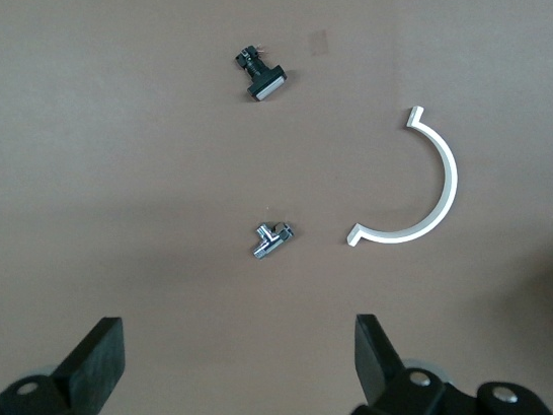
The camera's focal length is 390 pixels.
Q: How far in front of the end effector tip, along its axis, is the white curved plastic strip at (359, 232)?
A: 339 millimeters
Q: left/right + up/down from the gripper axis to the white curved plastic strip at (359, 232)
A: right: 129 millimeters and down: 41 millimeters
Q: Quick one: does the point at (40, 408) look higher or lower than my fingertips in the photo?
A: lower
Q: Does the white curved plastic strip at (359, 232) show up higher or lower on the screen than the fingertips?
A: higher
